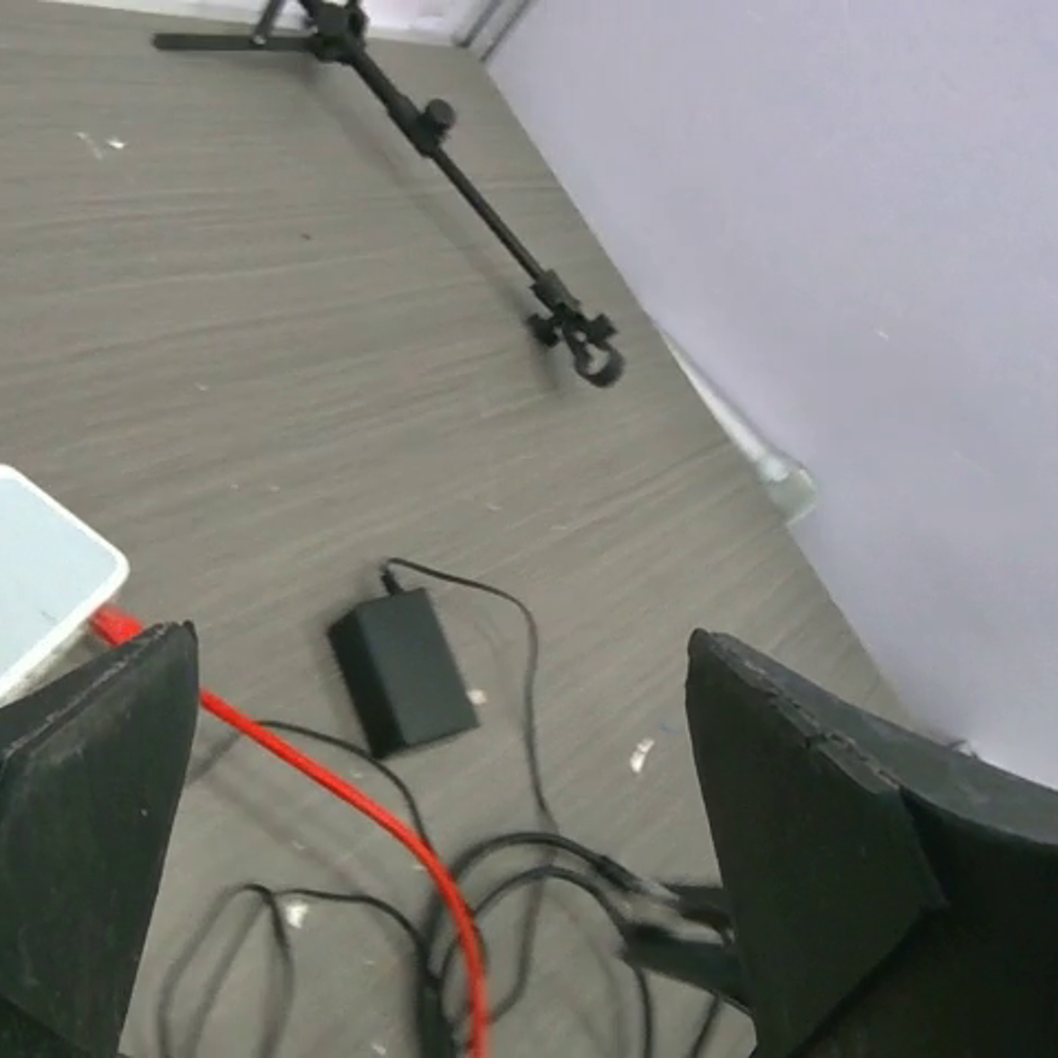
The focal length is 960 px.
To fit around the black power brick at (406, 688), the fingers should spread 52mm.
From the lens, the black power brick at (406, 688) is about 435mm away.
